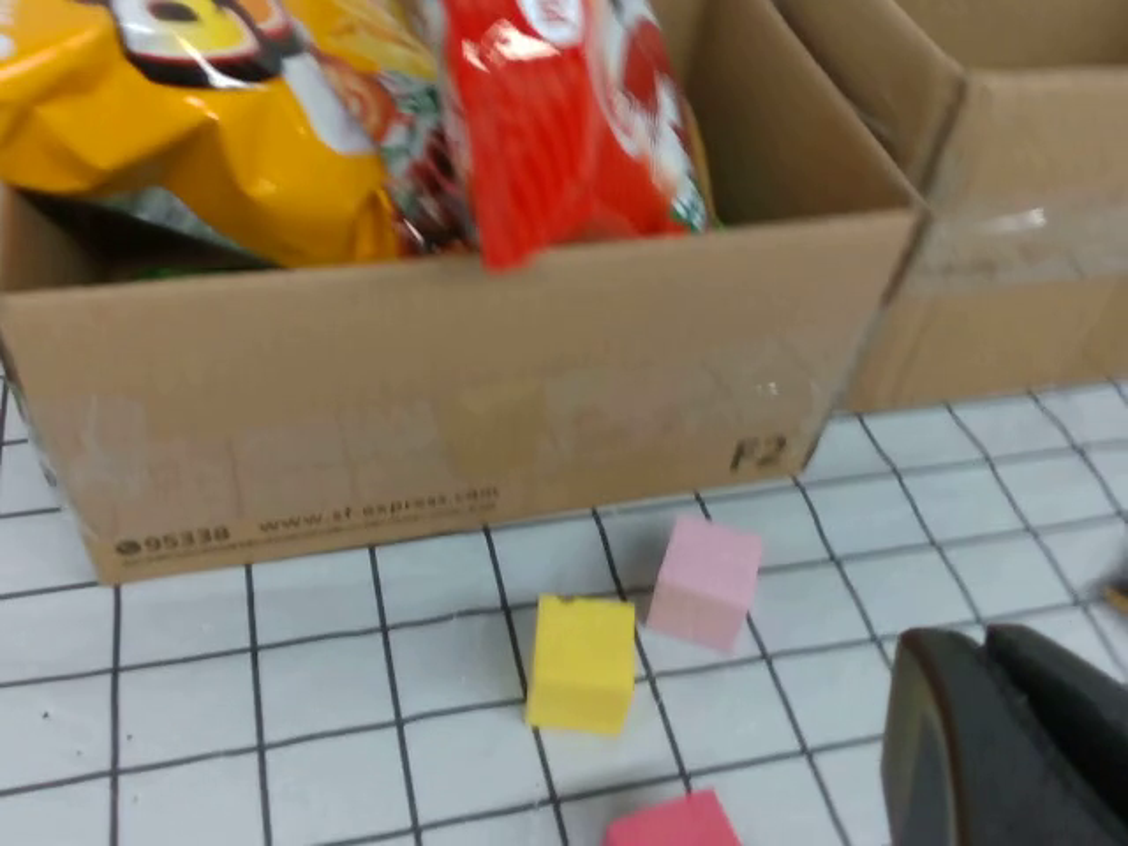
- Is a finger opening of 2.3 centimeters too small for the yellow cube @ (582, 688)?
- yep
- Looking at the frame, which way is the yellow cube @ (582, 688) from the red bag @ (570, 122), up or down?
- down
